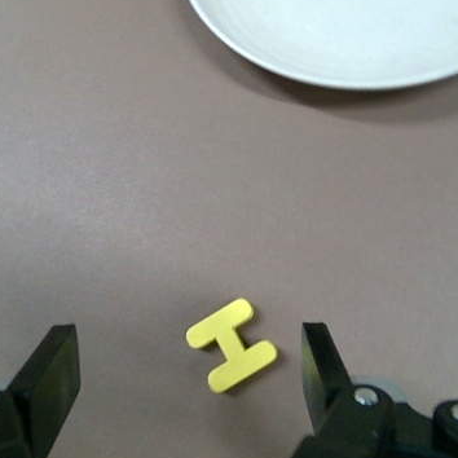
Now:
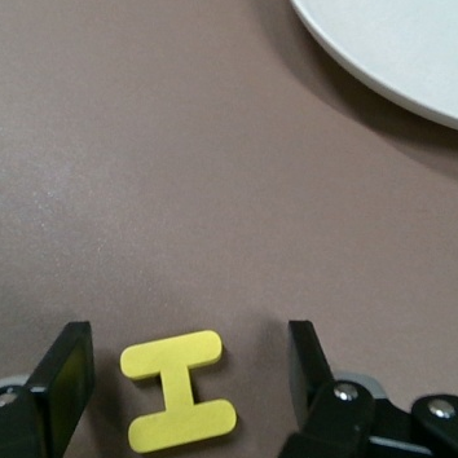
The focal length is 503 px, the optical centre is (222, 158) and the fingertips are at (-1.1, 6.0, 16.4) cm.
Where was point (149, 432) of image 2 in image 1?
[221, 378]
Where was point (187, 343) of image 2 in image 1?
[227, 312]
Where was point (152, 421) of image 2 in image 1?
[220, 370]
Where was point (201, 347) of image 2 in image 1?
[237, 312]
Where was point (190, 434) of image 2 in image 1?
[249, 370]
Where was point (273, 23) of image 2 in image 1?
[208, 44]
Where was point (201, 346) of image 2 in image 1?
[237, 311]
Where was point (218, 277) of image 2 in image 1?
[234, 260]
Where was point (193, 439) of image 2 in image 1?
[251, 372]
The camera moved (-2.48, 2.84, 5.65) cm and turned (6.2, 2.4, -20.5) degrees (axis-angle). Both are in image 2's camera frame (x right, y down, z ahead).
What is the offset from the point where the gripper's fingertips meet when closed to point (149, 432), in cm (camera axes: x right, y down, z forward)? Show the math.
Match in image 1: (221, 378)
Lens distortion: small
With the camera's turn undone = (221, 378) rotated by (-6.2, -2.4, 20.5) degrees = (108, 427)
Shift in x = 108 - 149 = -41 px
Pixels from centre = 108 - 222 = -114 px
Depth = (focal length * move right - pixels from centre * move ahead) / shift = (503 * (-2.48) - (-114) * 5.65) / (-41) = (-1247.44 - (-644.1)) / (-41) = -603.34 / (-41) = 14.7 cm
Right of the camera = (x - centre x) * depth / focal length = (149 - 222) * 14.7 / 503 = -2.1 cm
Down from the camera = (y - centre y) * depth / focal length = (432 - 158) * 14.7 / 503 = 8.0 cm
From the fingertips = (right, down, depth) - fingertips = (-2.1, 8.0, 14.7) - (-1.1, 6.0, 16.4) = (-1.0, 2.0, -1.7) cm
Is that point where the fingertips would close? no
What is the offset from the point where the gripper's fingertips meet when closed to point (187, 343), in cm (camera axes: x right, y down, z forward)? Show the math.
Match in image 1: (227, 312)
Lens distortion: small
With the camera's turn undone = (227, 312) rotated by (-6.2, -2.4, 20.5) degrees = (140, 361)
Shift in x = 140 - 187 = -47 px
Pixels from centre = 140 - 222 = -82 px
Depth = (focal length * move right - pixels from centre * move ahead) / shift = (503 * (-2.48) - (-82) * 5.65) / (-47) = (-1247.44 - (-463.3)) / (-47) = -784.14 / (-47) = 16.7 cm
Right of the camera = (x - centre x) * depth / focal length = (187 - 222) * 16.7 / 503 = -1.2 cm
Down from the camera = (y - centre y) * depth / focal length = (343 - 158) * 16.7 / 503 = 6.1 cm
From the fingertips = (right, down, depth) - fingertips = (-1.2, 6.1, 16.7) - (-1.1, 6.0, 16.4) = (-0.1, 0.1, 0.3) cm
Is that point where the fingertips would close? yes
